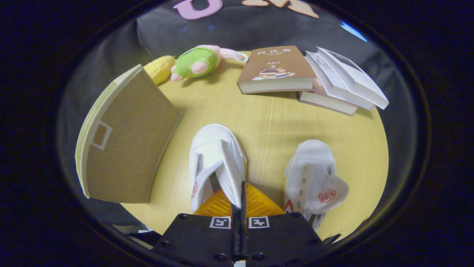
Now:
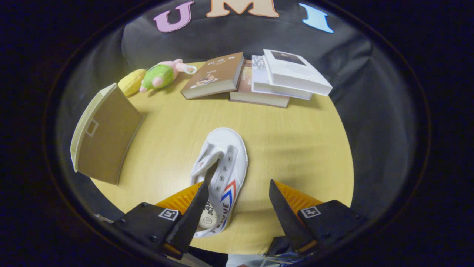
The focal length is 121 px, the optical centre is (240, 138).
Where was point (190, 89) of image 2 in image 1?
[253, 82]
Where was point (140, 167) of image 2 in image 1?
[179, 183]
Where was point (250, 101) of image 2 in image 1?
[322, 105]
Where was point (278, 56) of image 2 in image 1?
[337, 58]
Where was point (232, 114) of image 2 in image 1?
[307, 118]
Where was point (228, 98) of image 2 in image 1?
[296, 97]
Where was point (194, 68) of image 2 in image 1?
[244, 55]
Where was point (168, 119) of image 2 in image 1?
[221, 118]
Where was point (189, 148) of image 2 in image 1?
[260, 163]
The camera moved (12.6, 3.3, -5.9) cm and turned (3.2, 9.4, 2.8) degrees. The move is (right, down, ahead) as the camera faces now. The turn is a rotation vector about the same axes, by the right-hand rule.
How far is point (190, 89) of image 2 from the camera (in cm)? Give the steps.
In image 1: (253, 82)
Lens distortion: too large to triangulate
Depth by eye ≈ 30.6 cm
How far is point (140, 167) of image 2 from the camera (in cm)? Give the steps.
In image 1: (179, 183)
Lens distortion: too large to triangulate
Depth by eye ≈ 24.2 cm
